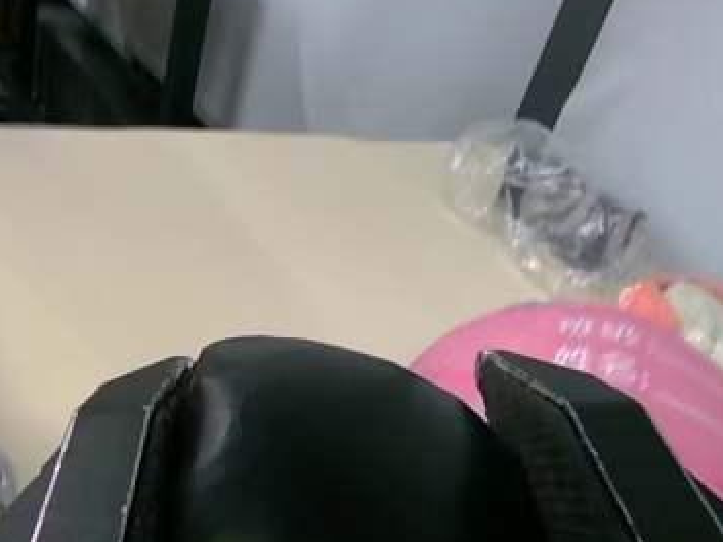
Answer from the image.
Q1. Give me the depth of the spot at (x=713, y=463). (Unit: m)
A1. about 0.294 m

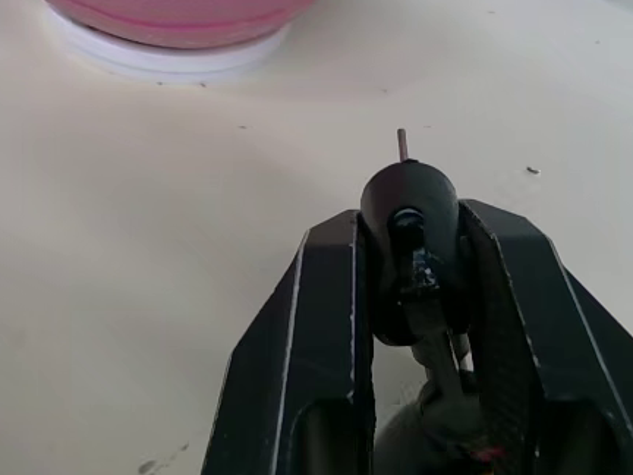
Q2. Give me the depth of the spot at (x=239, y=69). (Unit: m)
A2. about 0.279 m

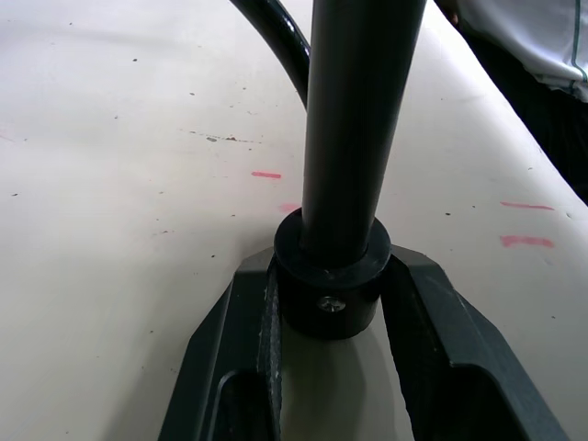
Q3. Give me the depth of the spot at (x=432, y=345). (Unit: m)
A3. about 0.062 m

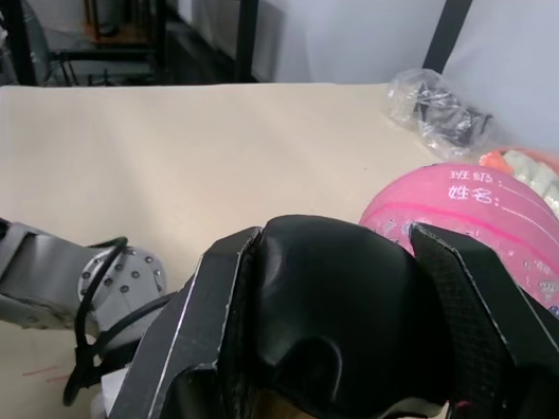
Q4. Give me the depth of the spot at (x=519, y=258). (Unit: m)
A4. about 0.262 m

